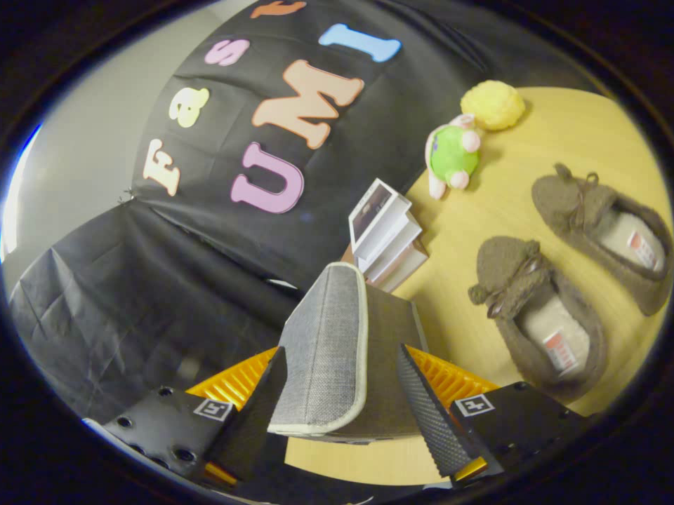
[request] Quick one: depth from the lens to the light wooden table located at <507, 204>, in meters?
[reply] 0.301 m
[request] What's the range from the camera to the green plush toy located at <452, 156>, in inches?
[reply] 14.7 in
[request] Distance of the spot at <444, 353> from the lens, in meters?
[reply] 0.270 m
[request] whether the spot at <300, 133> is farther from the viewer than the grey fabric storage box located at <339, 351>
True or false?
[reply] true
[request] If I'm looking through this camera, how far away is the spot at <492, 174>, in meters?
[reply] 0.359 m
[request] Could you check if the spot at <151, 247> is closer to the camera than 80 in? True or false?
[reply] true
